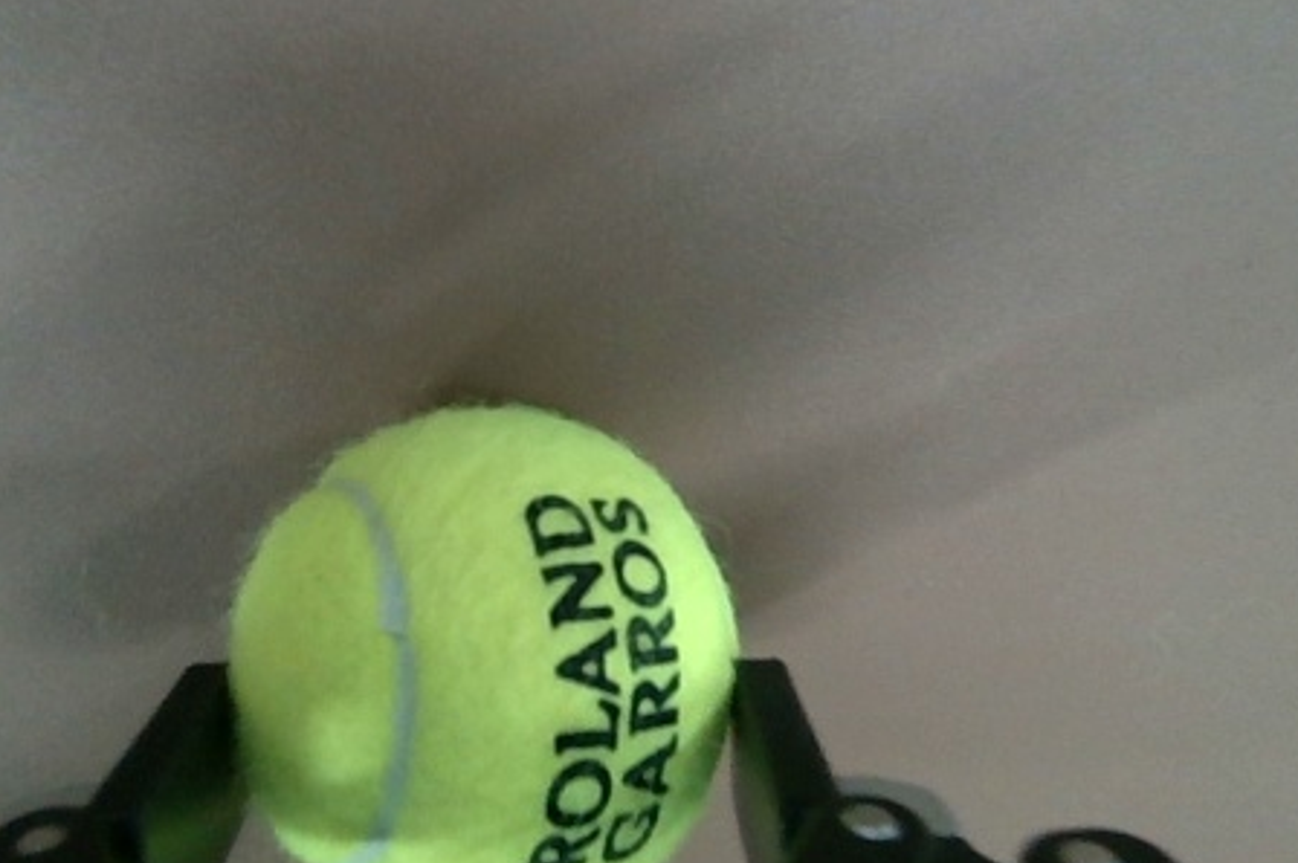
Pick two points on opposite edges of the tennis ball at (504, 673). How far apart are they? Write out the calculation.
Physical size ≈ 6.0 cm
Edge pixels: (230, 673), (731, 673)
Size in the image = 731 - 230 = 501 px
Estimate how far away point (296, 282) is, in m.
0.168
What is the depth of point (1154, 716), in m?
0.215
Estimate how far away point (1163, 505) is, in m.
0.197
